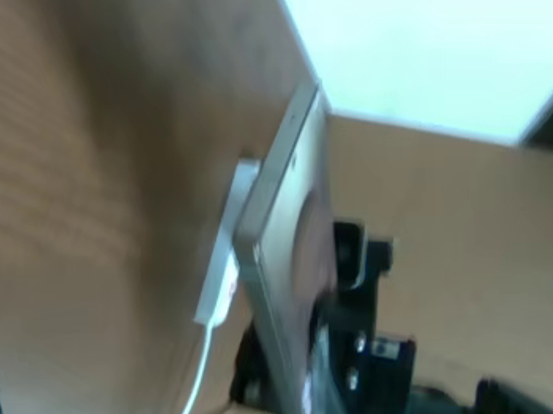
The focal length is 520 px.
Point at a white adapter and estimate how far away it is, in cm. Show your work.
Position in the image: (221, 270)
Opposite edges: (209, 326), (253, 159)
Size in the image = sqrt((253 - 209)^2 + (326 - 159)^2) = 173 px
Actual size: about 22.1 cm
Depth = focal length * actual size / size in the image = 520 * 22.1 / 173 = 66.4 cm
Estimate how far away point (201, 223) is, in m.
0.603
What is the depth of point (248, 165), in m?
0.665
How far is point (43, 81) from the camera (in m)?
0.311
